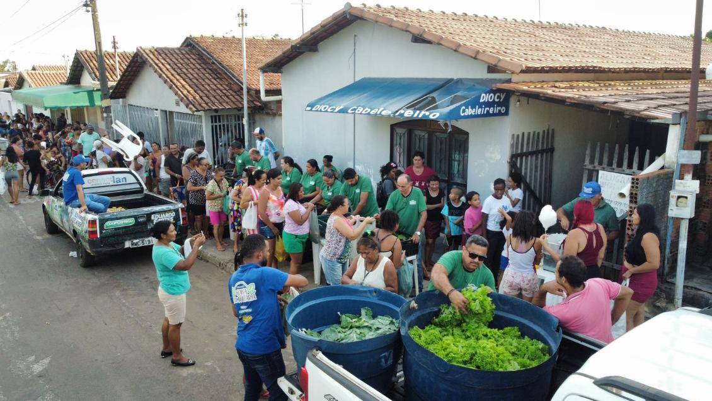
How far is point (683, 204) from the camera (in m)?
5.586
